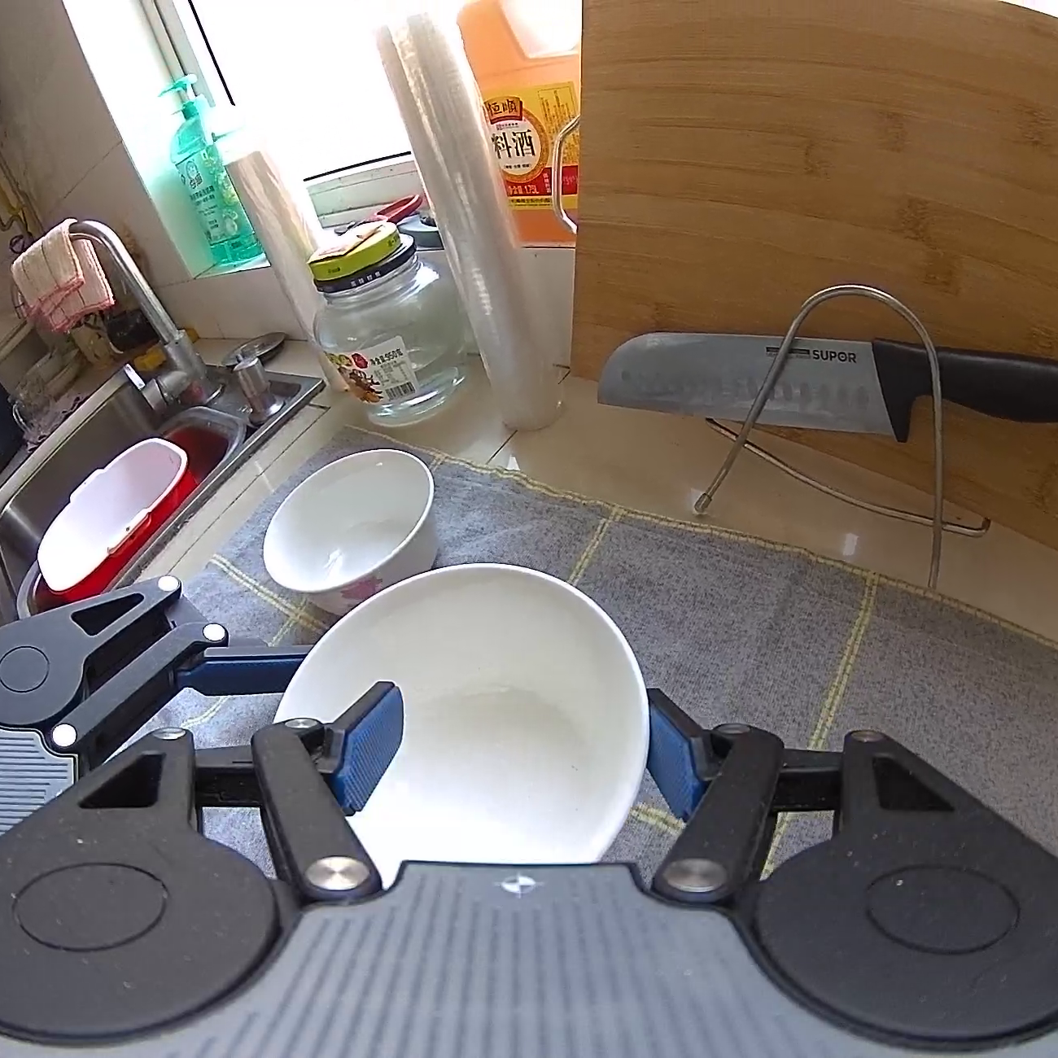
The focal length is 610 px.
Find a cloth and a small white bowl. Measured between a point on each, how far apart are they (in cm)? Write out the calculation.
Cloth: pixel (824, 652), depth: about 26.6 cm
Small white bowl: pixel (352, 530), depth: about 38.9 cm
Difference in the image plane: about 26.5 cm
Depth difference = 38.9 - 26.6 = 12.3 cm
Straight-line distance = sqrt(difference in the image plane^2 + depth difference^2) = sqrt(26.5^2 + 12.3^2) = 29.2 cm
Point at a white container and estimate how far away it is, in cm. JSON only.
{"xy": [112, 513], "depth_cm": 57.5}
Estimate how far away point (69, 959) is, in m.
0.04
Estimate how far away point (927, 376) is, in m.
0.21
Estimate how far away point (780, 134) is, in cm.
21.7
